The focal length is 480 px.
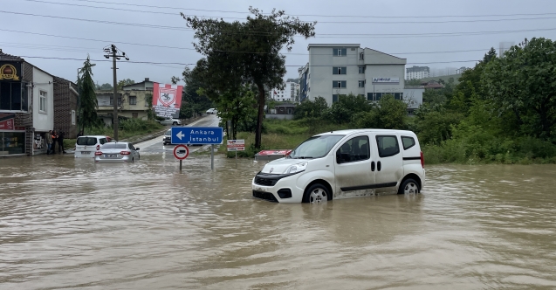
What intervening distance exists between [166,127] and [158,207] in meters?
57.2

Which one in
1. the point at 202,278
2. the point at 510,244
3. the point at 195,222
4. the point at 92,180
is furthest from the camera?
the point at 92,180

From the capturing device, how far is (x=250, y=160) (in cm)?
2931

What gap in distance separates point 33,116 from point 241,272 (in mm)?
32251

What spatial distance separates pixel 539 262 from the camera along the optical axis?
19.1ft

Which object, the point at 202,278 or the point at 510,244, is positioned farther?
the point at 510,244

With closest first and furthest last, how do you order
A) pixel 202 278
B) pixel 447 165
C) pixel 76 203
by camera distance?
pixel 202 278 < pixel 76 203 < pixel 447 165

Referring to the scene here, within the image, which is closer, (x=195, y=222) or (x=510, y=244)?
(x=510, y=244)

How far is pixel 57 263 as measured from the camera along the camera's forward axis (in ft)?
19.7

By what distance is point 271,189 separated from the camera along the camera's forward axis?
398 inches

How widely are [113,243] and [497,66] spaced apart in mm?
25323

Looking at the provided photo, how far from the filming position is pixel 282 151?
27.7 m

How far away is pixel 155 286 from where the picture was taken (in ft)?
16.6

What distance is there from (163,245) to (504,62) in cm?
2479

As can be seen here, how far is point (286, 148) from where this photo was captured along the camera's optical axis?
34875 millimetres

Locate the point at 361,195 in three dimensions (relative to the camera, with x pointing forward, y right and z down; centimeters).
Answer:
(1082, 189, 113)

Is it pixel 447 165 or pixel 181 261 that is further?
pixel 447 165

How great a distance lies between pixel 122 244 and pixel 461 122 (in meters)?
27.5

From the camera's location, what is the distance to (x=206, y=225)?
8.34m

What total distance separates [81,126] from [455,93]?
4125 cm

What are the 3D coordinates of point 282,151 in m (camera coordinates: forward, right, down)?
(27.73, 0.25, 0.38)

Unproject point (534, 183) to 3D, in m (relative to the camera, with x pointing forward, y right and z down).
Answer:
(14.91, 7.97, 1.21)

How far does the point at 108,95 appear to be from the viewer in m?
79.8
